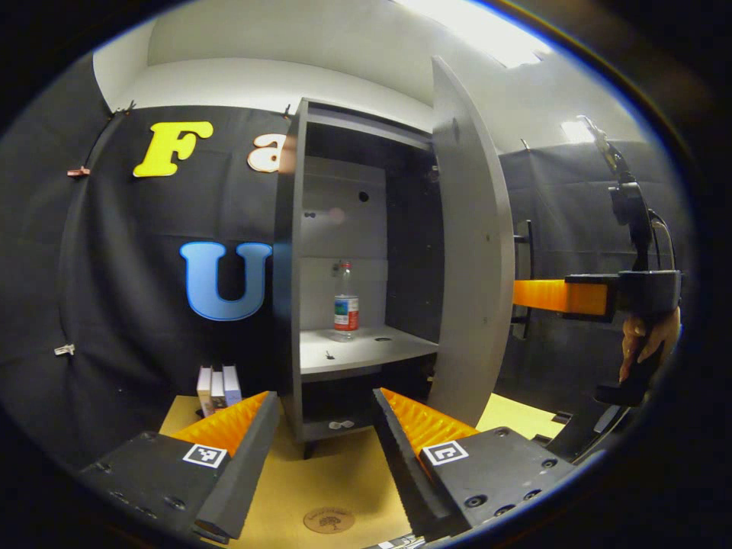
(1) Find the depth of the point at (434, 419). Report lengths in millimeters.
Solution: Somewhere near 106 mm.
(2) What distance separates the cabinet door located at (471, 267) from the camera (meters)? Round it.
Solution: 0.51 m.
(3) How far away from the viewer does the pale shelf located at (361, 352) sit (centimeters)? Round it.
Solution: The depth is 52 cm.
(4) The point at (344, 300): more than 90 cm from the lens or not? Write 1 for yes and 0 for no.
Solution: 0
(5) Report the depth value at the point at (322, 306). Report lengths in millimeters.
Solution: Looks like 730 mm.
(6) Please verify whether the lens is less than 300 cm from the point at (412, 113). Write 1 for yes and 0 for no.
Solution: 1
